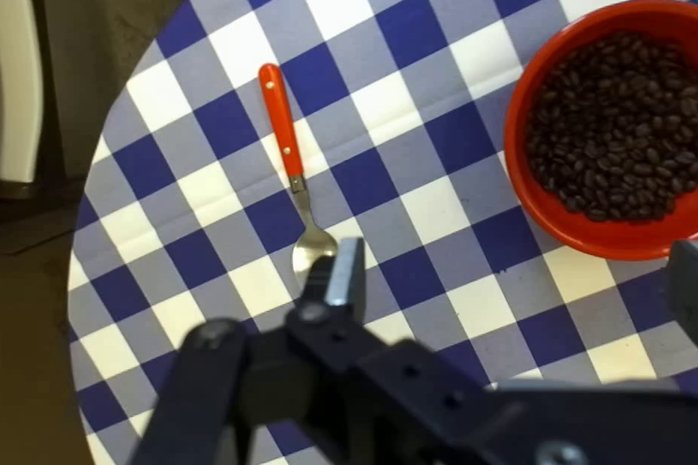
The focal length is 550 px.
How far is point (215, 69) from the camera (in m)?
0.42
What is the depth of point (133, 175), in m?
0.46
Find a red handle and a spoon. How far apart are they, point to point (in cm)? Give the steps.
Red handle: at (271, 77), depth ~ 41.4 cm
Spoon: at (314, 246), depth ~ 44.7 cm
Gap in the image plane ~ 13.3 cm
Depth gap = 44.7 - 41.4 = 3.3 cm
Straight-line distance = sqrt(gap in the image plane**2 + depth gap**2) = sqrt(13.3**2 + 3.3**2) = 13.7 cm
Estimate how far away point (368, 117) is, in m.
0.42
